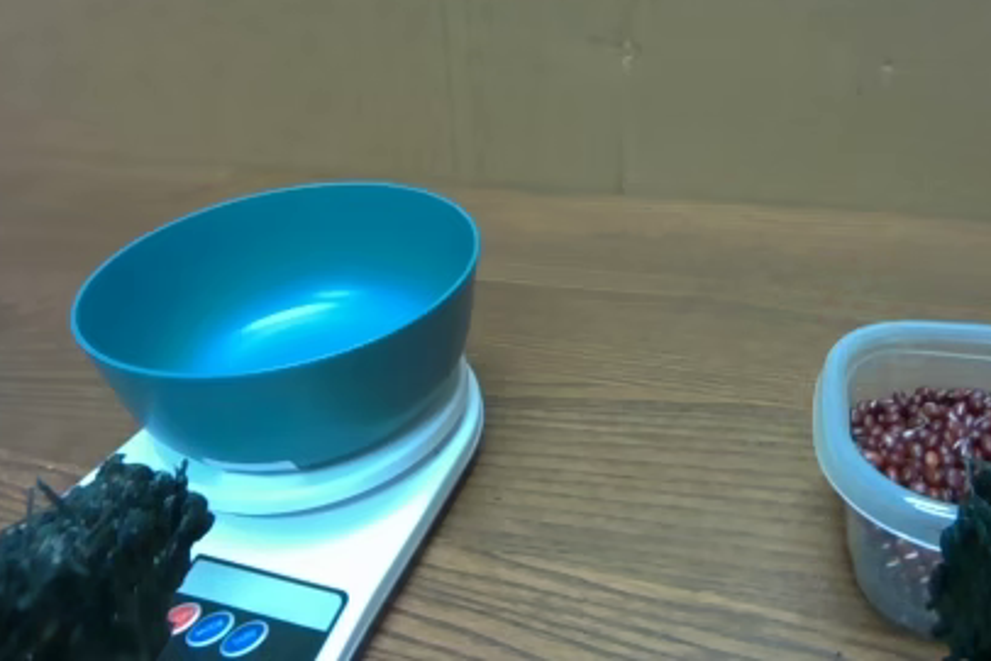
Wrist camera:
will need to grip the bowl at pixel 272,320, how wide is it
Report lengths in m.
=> 0.135 m
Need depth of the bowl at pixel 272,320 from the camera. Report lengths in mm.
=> 406 mm
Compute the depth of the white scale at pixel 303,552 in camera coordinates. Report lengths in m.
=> 0.299 m
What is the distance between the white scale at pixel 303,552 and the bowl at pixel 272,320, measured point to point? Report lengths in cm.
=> 14.1 cm
